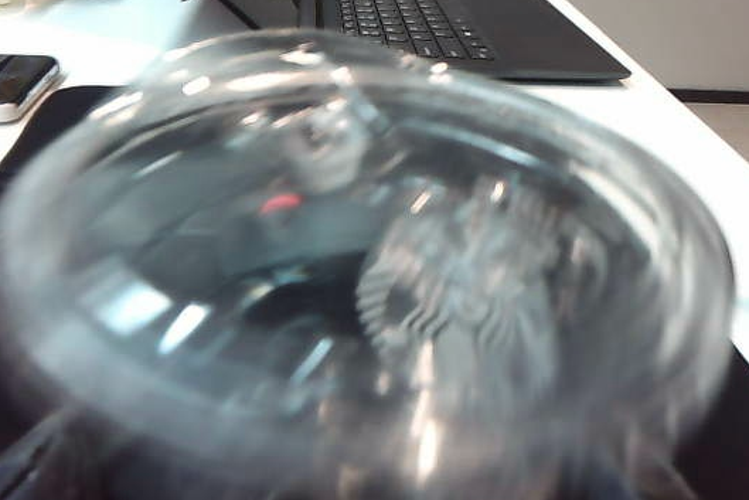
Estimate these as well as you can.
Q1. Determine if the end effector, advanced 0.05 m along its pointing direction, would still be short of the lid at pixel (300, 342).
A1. Yep.

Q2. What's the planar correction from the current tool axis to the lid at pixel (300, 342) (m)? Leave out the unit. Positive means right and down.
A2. -0.021, 0.066

